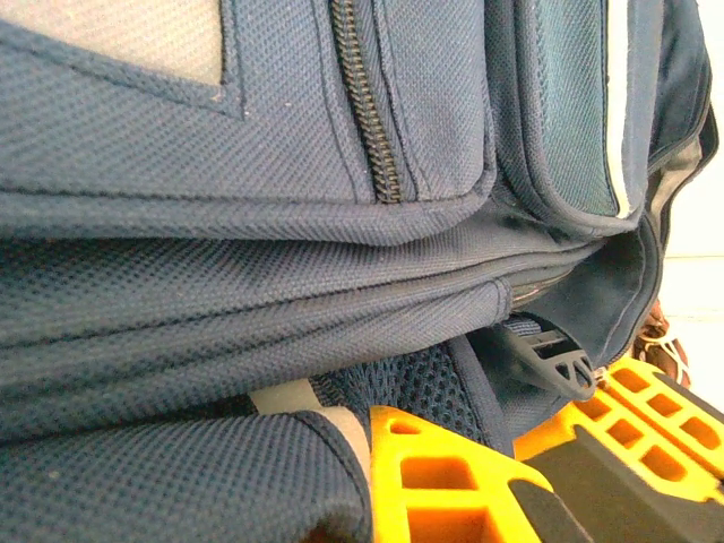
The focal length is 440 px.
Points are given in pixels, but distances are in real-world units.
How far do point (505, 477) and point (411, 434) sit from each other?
2.0 cm

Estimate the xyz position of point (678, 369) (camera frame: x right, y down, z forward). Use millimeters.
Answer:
(285, 89, 387)

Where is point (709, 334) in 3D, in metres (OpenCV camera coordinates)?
(0.417, 0.078, 0.516)

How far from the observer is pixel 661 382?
151 millimetres

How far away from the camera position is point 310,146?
2.81 inches

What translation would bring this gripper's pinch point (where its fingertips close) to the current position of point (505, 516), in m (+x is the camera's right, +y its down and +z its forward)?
(0.018, -0.003, -0.039)

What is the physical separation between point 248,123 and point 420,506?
0.06 m

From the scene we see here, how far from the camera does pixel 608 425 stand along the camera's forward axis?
13.6 centimetres

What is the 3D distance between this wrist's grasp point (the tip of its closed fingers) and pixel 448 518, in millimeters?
37

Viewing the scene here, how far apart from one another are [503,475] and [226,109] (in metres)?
0.07

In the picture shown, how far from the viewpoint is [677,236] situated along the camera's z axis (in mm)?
519

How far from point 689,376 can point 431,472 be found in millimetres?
434

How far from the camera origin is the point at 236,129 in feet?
0.21

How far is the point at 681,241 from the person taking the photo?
0.52m

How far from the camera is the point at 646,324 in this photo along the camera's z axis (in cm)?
38.9

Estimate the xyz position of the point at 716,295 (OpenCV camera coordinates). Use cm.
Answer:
(41.6, 3.1, 50.5)

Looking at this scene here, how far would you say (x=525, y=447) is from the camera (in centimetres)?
13.7

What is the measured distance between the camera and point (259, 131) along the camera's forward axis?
0.216 feet

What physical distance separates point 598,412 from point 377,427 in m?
0.10

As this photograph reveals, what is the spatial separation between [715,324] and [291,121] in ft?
2.04
